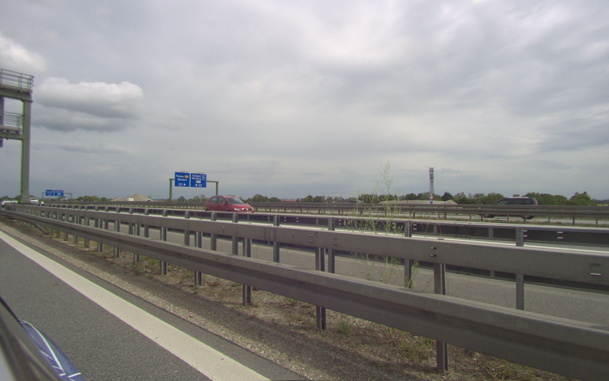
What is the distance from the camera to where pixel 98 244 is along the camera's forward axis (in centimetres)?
989

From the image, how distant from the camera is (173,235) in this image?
41.2 ft

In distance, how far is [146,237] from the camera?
37.2ft

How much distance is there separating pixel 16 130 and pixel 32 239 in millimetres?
16380

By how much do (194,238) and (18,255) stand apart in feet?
15.8

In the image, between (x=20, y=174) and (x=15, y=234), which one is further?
(x=20, y=174)

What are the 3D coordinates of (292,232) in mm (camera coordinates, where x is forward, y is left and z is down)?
(13103, 292, 1745)

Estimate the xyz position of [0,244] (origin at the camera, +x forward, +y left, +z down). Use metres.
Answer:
(9.89, 9.36, 1.68)

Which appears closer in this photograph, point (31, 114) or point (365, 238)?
point (365, 238)

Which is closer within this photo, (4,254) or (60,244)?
(4,254)

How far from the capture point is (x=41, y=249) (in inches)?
352

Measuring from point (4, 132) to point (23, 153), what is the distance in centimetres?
171

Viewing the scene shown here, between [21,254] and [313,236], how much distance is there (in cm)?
846

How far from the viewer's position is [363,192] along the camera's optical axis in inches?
166

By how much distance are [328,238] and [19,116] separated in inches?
977

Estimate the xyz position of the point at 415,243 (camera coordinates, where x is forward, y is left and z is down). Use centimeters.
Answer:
(962, -352, 161)

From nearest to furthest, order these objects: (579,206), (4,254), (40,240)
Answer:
(4,254), (40,240), (579,206)

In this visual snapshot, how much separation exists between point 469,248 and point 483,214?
1079 cm

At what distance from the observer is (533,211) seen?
1628 centimetres

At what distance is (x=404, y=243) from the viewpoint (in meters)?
10.0

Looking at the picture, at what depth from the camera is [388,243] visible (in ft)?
32.7

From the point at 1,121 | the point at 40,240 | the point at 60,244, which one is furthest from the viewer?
the point at 1,121

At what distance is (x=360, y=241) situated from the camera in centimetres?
1051
